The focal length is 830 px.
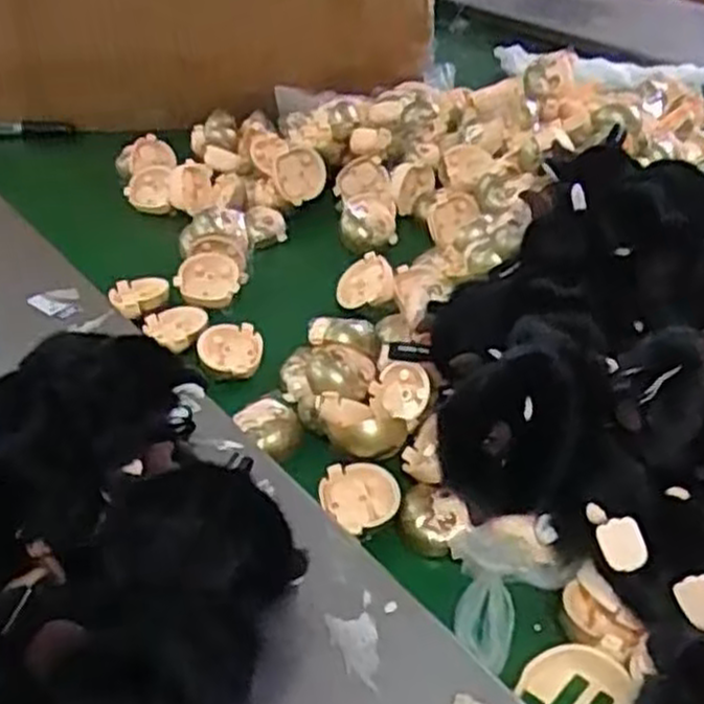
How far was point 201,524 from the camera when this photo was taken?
367 millimetres

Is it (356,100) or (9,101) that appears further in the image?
(9,101)

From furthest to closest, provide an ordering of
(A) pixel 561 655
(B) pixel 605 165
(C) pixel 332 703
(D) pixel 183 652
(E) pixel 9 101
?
(E) pixel 9 101 > (B) pixel 605 165 > (A) pixel 561 655 > (C) pixel 332 703 > (D) pixel 183 652

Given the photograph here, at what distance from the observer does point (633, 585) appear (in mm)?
395

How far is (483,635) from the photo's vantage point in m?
0.437

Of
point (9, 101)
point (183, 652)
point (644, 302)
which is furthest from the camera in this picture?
point (9, 101)

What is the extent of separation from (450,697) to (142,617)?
0.145 meters

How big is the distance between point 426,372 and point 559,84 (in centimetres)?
39.7

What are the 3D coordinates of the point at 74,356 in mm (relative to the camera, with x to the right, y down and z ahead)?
(-143, 2, 421)

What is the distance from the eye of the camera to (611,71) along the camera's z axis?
98.0 centimetres

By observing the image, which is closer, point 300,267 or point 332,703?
point 332,703

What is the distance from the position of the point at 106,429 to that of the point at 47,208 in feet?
1.881

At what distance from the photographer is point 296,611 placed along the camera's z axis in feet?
1.328

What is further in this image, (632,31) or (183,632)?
(632,31)

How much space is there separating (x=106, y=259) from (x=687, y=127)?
0.609 meters

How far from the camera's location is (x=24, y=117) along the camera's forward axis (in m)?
1.004

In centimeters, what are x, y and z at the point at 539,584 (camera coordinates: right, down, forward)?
(10.5, 13.1, 46.8)

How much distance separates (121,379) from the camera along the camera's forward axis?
0.409m

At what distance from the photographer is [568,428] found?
448 millimetres

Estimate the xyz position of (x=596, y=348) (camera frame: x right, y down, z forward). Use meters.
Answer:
(0.135, -0.001, 0.466)

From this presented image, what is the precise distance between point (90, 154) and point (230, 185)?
222 millimetres

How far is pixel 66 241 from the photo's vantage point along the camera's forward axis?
901 millimetres

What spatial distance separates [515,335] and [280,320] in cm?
28.0
